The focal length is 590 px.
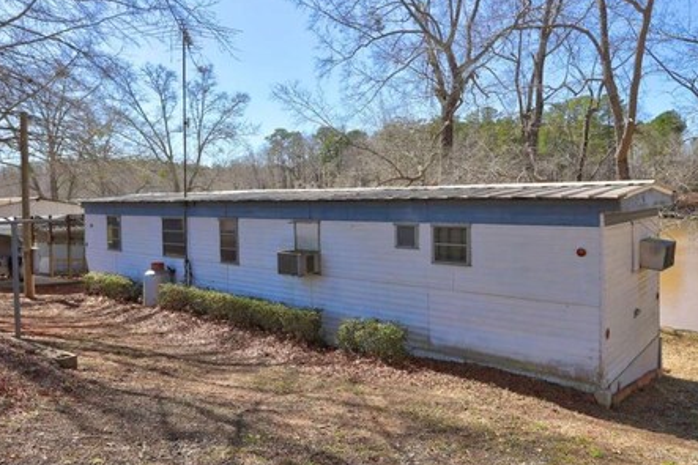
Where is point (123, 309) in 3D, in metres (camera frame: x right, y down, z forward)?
(-4.38, 1.51, 11.86)

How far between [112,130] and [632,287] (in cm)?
830

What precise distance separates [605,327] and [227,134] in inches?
1177

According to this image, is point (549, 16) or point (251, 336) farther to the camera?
point (549, 16)

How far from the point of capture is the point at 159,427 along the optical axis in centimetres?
466

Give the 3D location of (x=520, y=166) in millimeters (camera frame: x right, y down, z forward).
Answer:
(4911, -1886, 16657)

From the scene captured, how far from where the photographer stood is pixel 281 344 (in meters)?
8.98

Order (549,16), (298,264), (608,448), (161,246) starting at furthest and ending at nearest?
1. (549,16)
2. (161,246)
3. (298,264)
4. (608,448)

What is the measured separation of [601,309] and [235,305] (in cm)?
593

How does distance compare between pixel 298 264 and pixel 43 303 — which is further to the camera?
pixel 43 303

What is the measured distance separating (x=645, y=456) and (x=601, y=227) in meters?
2.46

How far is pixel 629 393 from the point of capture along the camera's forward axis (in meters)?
7.06

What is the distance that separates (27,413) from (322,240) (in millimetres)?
5058

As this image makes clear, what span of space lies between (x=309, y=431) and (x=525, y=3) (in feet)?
42.8

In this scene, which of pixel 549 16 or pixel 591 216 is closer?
pixel 591 216

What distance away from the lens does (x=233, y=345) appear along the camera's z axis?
907 cm

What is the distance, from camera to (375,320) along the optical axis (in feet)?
27.4

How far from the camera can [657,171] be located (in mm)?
15310

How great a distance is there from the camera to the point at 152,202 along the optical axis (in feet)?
40.9

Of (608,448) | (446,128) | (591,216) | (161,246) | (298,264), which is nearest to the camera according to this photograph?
(608,448)

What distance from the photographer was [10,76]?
6.89 metres

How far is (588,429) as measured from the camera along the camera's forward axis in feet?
17.9

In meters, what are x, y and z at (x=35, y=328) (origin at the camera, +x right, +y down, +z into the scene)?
(-4.80, 1.48, 9.40)
